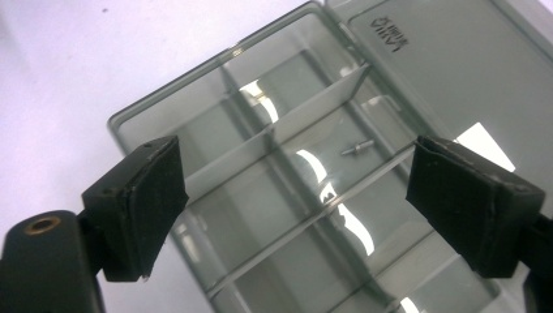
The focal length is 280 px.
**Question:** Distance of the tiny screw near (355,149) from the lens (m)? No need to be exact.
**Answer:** 0.18 m

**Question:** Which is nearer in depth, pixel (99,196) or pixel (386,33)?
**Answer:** pixel (99,196)

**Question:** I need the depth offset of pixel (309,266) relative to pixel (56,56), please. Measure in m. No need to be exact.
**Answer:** -0.03 m

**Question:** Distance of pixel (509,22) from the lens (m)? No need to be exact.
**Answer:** 0.19 m

